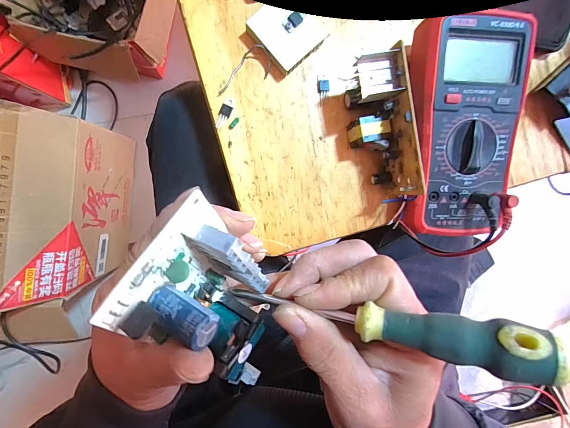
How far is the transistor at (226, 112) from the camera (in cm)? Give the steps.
Endpoints: (231, 98), (217, 129)
Physical span ≈ 3.1 cm
Span in pixels = √((231 - 217)² + (129 - 98)²) = 34 px
Focal length ≈ 310 px
Distance from the camera = focal length × physical span / span in pixels = 310 × 3.1 / 34 = 28.3 cm
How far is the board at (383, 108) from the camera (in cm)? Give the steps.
Endpoints: (377, 52), (399, 195)
Physical span ≈ 12.4 cm
Span in pixels = √((399 - 377)² + (195 - 52)²) = 145 px
Distance from the camera = focal length × physical span / span in pixels = 310 × 12.4 / 145 = 26.5 cm
